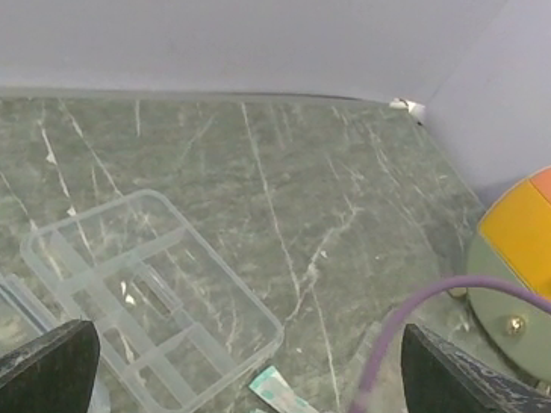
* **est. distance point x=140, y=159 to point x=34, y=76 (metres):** 0.15
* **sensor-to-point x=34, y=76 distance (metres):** 0.66
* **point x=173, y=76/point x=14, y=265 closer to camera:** point x=14, y=265
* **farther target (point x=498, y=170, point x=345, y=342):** point x=498, y=170
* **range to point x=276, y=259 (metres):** 0.64
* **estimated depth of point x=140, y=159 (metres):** 0.65
